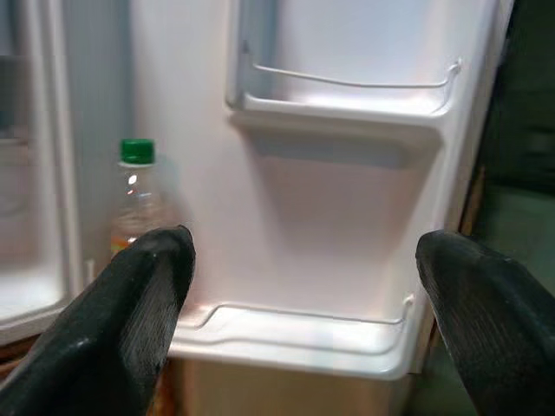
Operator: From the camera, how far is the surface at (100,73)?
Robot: about 0.315 m
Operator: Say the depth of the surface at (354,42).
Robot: about 0.307 m
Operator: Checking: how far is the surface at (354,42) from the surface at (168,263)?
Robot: about 0.289 m
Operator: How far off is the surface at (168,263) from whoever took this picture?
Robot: about 0.080 m
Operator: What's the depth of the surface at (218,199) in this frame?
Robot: about 0.362 m
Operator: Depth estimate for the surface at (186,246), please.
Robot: about 0.093 m
